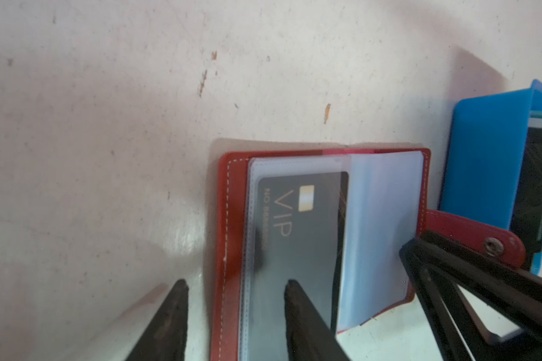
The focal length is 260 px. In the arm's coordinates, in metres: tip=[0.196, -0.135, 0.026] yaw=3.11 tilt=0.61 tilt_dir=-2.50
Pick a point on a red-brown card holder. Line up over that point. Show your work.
Red-brown card holder: at (230, 223)
Spot straight below the gripper: (222, 284)
Gap right in the picture ≈ 0.003 m
Gap up in the picture ≈ 0.023 m
Picture right, in the arm's axes = (cos(yaw), sin(yaw)) = (cos(3.11), sin(3.11)) = (-1.000, 0.032)
Picture up, in the arm's axes = (-sin(yaw), cos(yaw)) = (-0.032, -1.000)
Move = gap right * picture right + gap up * picture up = 0.003 * (-1.000, 0.032) + 0.023 * (-0.032, -1.000) = (-0.004, -0.023) m
Goal = tip + move = (0.196, -0.135) + (-0.004, -0.023) = (0.192, -0.158) m
Length of the move = sqrt((-0.004)^2 + (-0.023)^2) = 0.023 m
Lined up before moving (within 0.02 m)? 0.023 >= 0.02, so no
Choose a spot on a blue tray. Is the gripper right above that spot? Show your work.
Blue tray: at (484, 163)
Spot straight below the gripper: (222, 284)
Gap right in the picture ≈ 0.182 m
Gap up in the picture ≈ 0.035 m
Picture right, in the arm's axes = (cos(yaw), sin(yaw)) = (cos(3.11), sin(3.11)) = (-1.000, 0.032)
Picture up, in the arm's axes = (-sin(yaw), cos(yaw)) = (-0.032, -1.000)
Move = gap right * picture right + gap up * picture up = 0.182 * (-1.000, 0.032) + 0.035 * (-0.032, -1.000) = (-0.183, -0.029) m
Goal = tip + move = (0.196, -0.135) + (-0.183, -0.029) = (0.013, -0.164) m
Length of the move = sqrt((-0.183)^2 + (-0.029)^2) = 0.185 m
Lined up (within 0.02 m)? 0.185 >= 0.02, so no
